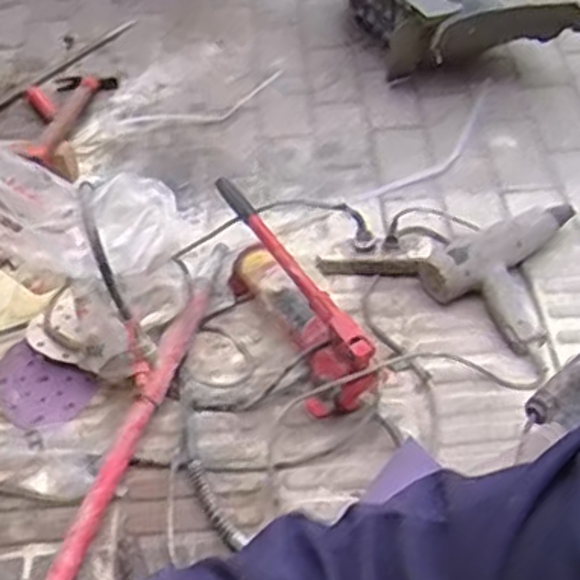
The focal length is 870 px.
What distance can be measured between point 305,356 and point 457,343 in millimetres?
211

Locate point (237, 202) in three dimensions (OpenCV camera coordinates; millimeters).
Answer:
(-75, -125, 1257)

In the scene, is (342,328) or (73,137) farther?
(73,137)

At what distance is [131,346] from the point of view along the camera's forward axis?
1.13m

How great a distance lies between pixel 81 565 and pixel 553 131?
1.04 metres

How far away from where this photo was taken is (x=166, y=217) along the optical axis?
1184 millimetres

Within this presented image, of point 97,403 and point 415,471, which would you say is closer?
point 415,471

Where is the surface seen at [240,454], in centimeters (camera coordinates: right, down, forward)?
(-6.3, 21.2, 111.5)

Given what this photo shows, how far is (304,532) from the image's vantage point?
0.41 m

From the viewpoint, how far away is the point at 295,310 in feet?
3.86

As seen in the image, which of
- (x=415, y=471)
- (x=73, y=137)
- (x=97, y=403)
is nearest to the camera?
(x=415, y=471)

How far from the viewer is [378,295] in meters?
1.30

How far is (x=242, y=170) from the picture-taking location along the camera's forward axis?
154.6cm

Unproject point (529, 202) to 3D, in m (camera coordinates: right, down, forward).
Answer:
(0.379, -0.138, 1.381)

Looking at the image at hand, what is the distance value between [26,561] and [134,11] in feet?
4.04

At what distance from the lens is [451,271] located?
1254 millimetres

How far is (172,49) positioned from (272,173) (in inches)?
20.21

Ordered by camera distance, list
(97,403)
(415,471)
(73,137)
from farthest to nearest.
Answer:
(73,137), (97,403), (415,471)

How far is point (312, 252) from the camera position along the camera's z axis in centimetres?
134.7

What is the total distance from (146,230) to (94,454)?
0.30 metres

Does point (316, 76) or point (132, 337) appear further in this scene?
point (316, 76)

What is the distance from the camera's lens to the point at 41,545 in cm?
105.7

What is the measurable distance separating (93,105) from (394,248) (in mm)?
728
